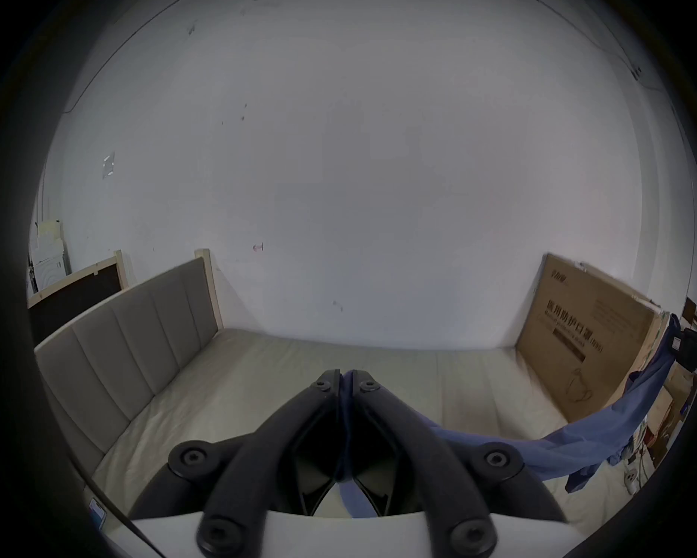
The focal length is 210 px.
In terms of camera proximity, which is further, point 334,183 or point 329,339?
point 329,339

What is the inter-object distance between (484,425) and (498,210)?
76.6 centimetres

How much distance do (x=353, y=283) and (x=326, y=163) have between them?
0.458 meters

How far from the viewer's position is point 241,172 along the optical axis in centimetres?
70.0

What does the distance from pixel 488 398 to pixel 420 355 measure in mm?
334

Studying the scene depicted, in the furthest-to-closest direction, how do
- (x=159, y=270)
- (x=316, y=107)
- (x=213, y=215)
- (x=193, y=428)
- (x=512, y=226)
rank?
(x=159, y=270) > (x=213, y=215) > (x=512, y=226) > (x=316, y=107) > (x=193, y=428)

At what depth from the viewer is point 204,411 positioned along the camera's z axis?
465 millimetres

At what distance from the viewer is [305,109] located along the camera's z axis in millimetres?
604

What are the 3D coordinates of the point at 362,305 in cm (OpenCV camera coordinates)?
(5.6, 10.8, 84.4)

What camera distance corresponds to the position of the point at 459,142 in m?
0.598

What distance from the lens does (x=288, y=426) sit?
0.059m

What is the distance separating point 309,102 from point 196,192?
0.611 meters

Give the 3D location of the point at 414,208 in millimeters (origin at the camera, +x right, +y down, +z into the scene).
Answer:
(233, -251, 703)

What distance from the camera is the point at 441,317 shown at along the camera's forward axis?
0.835 m

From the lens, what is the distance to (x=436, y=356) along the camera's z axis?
2.654 feet

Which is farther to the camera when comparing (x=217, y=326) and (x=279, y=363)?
(x=217, y=326)

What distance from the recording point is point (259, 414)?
50.3cm

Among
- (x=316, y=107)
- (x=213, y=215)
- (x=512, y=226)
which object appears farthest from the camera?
(x=213, y=215)

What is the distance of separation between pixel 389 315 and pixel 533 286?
0.715 metres

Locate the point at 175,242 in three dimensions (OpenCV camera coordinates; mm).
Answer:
(-859, -184, 818)

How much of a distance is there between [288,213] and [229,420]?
726mm

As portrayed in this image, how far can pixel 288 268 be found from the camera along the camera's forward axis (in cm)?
81.8
